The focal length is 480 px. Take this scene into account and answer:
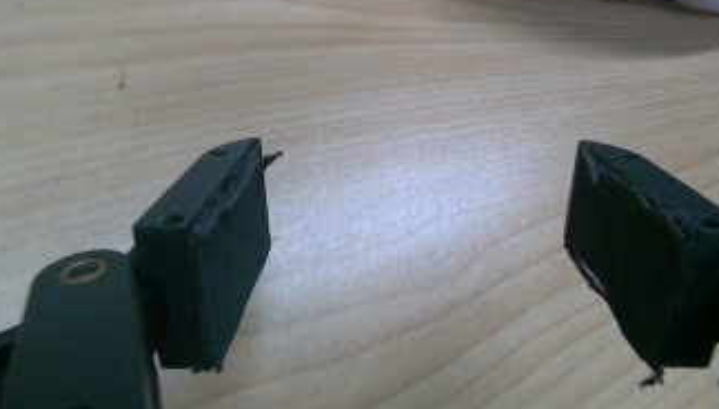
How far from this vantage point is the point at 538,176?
0.168m

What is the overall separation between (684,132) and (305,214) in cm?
16.8

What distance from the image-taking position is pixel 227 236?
8.4cm

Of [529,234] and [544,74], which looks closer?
[529,234]

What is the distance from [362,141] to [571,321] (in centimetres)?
8.7

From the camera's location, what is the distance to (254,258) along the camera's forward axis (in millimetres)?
98

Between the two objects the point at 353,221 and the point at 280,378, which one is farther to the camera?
the point at 353,221

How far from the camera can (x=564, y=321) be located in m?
0.148

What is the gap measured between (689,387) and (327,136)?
0.140 meters

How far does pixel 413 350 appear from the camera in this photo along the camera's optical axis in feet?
0.439

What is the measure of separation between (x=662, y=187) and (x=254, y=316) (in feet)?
0.321

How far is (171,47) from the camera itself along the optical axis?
15.3cm

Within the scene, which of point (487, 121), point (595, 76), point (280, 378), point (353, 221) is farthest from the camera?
point (595, 76)

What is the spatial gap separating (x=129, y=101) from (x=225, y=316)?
8.8 cm

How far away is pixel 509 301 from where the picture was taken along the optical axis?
14.6 centimetres

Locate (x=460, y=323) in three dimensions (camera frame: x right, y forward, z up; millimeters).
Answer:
(29, 140, -34)

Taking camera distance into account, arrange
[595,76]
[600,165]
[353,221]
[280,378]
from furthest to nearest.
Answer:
[595,76], [353,221], [280,378], [600,165]

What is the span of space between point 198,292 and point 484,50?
0.502ft

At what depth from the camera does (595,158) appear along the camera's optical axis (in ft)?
0.304

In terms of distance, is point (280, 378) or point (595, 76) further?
point (595, 76)

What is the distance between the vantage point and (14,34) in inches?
5.59

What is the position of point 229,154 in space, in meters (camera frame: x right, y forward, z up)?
(-0.026, 0.097, 0.010)

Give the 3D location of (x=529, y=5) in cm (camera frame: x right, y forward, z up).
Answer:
(7.5, 20.4, 8.8)
